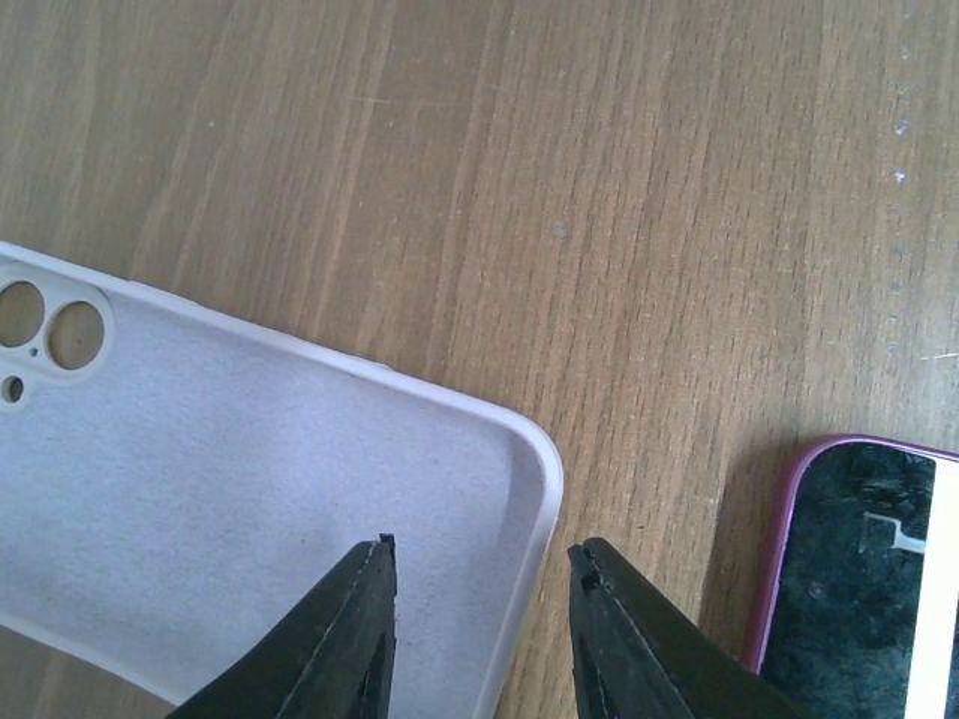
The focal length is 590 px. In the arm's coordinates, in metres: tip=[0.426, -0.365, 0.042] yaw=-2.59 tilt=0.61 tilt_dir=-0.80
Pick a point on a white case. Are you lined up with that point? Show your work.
White case: at (191, 475)
Spot straight below the gripper: (499, 552)
Offset right in the image ≈ -0.068 m
Offset up in the image ≈ 0.016 m
Image right, in the arm's axes = (cos(yaw), sin(yaw)) = (cos(-2.59), sin(-2.59)) = (-0.852, -0.524)
Image up, in the arm's axes = (-sin(yaw), cos(yaw)) = (0.524, -0.852)
Move = offset right × image right + offset up × image up = -0.068 × (-0.852, -0.524) + 0.016 × (0.524, -0.852) = (0.066, 0.022) m
Goal = tip + move = (0.426, -0.365) + (0.066, 0.022) = (0.492, -0.343) m
Length of the move = √(0.066² + 0.022²) = 0.070 m
Lined up (within 0.02 m)? 0.070 ≥ 0.02, so no
